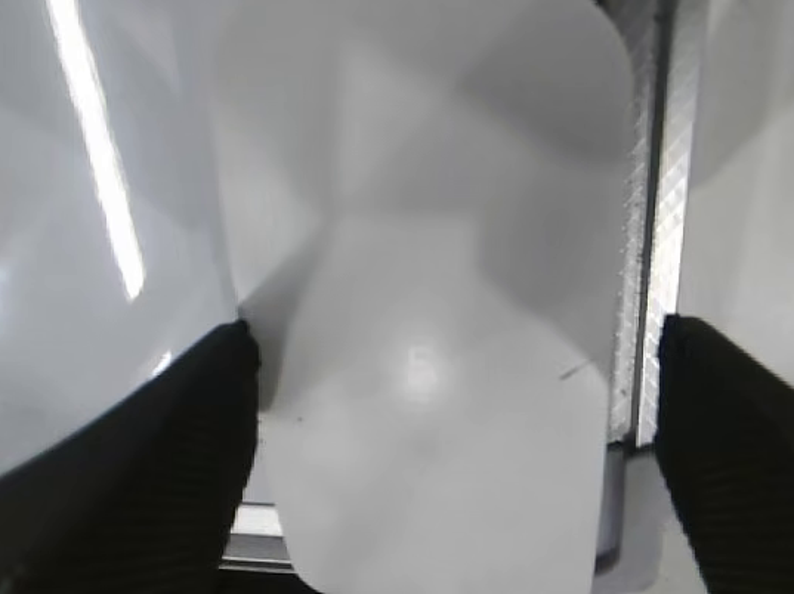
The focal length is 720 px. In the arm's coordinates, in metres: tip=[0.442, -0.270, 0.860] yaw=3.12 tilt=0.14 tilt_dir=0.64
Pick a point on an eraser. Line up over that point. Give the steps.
Eraser: at (426, 284)
Going straight down, the gripper lands at: (451, 364)
Error right in the image ≈ -0.004 m
Error up in the image ≈ 0.017 m
Image right, in the arm's axes = (cos(yaw), sin(yaw)) = (cos(3.12), sin(3.12)) = (-1.000, 0.022)
Image up, in the arm's axes = (-sin(yaw), cos(yaw)) = (-0.022, -1.000)
Move = error right * image right + error up * image up = -0.004 * (-1.000, 0.022) + 0.017 * (-0.022, -1.000) = (0.004, -0.017) m
New position = tip + move = (0.442, -0.270) + (0.004, -0.017) = (0.446, -0.287) m
Length of the move = sqrt(0.004^2 + (-0.017)^2) = 0.017 m
Already lined up (within 0.02 m)? 0.017 < 0.02, so yes
